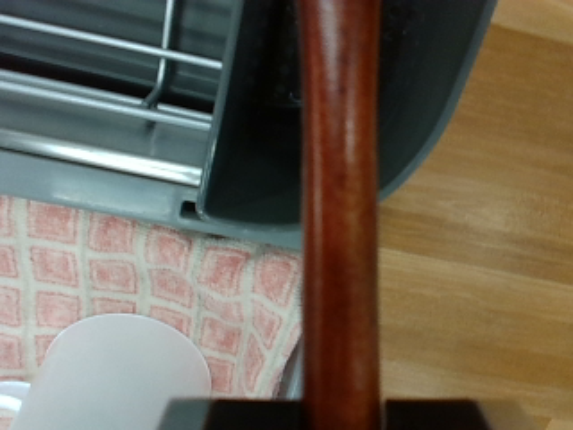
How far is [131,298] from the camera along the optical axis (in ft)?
0.731

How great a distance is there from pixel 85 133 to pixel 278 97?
0.083 m

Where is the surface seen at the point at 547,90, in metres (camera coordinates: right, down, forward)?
(0.129, -0.064, 0.284)

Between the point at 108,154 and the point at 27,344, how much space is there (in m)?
0.108

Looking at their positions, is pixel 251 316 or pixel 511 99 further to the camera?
pixel 511 99

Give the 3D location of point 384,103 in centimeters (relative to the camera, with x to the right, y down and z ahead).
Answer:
(2.8, -3.5, 17.3)

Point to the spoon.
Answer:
(339, 215)

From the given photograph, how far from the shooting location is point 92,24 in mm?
233

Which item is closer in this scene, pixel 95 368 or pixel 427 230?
pixel 95 368

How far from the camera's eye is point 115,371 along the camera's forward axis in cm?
20.0

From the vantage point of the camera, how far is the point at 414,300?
1.119ft

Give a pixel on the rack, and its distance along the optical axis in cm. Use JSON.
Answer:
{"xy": [269, 126], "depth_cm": 21.0}

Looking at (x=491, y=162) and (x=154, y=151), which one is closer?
(x=154, y=151)

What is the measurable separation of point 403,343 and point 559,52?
7.60 inches

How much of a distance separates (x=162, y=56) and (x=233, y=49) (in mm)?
111

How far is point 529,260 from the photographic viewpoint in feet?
1.083

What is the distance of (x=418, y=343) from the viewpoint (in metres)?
0.356

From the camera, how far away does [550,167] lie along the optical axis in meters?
0.303

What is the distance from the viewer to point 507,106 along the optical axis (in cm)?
28.8
